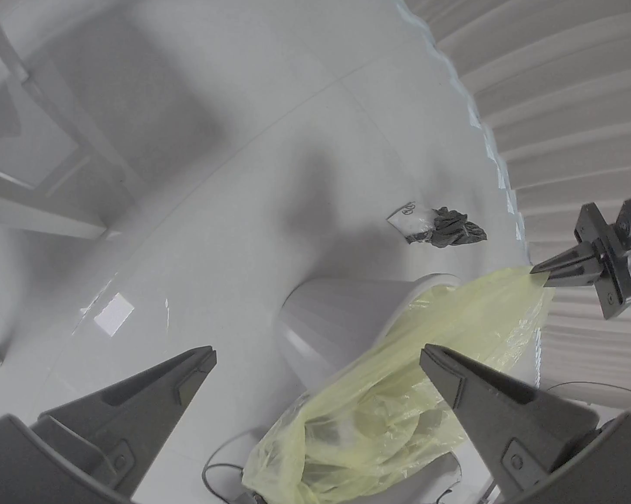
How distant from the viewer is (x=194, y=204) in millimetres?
310

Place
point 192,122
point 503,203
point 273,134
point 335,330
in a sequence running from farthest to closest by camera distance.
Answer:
point 503,203 → point 273,134 → point 192,122 → point 335,330

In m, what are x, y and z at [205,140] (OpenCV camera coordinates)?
(-0.177, -0.178, 0.312)

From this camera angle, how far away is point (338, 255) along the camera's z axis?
43.5 centimetres

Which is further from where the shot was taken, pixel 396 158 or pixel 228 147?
pixel 396 158

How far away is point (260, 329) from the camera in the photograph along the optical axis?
36.1 cm

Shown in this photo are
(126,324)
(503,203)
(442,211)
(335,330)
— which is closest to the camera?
(335,330)

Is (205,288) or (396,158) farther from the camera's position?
(396,158)

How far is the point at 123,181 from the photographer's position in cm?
25.6

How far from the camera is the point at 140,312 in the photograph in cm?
27.1

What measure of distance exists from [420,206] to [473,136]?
63.9 centimetres

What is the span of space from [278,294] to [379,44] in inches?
29.98

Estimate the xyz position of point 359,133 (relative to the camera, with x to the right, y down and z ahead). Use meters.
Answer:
(0.099, -0.264, 0.461)

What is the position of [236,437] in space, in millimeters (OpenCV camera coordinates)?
(-142, 344, 333)

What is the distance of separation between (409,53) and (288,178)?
2.342ft

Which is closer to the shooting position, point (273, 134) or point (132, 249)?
point (132, 249)

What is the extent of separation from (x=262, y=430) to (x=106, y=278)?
1.235 ft

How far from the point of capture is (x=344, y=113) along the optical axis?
44.2 centimetres

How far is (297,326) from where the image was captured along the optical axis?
292mm

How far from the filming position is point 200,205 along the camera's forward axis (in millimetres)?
314

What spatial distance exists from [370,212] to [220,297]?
1.114 feet

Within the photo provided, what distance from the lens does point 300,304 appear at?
0.319 m

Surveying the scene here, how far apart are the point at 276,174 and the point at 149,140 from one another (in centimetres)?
21.6
